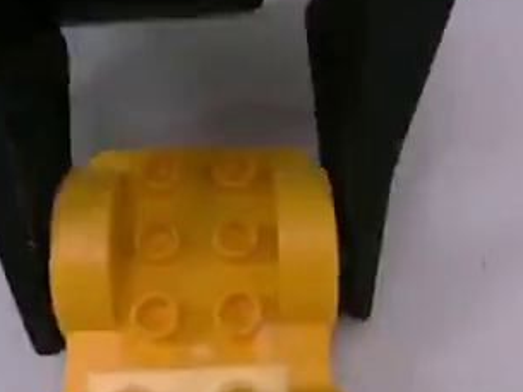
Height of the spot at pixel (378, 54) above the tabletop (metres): 0.059
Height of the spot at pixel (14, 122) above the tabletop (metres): 0.057
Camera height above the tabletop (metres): 0.152
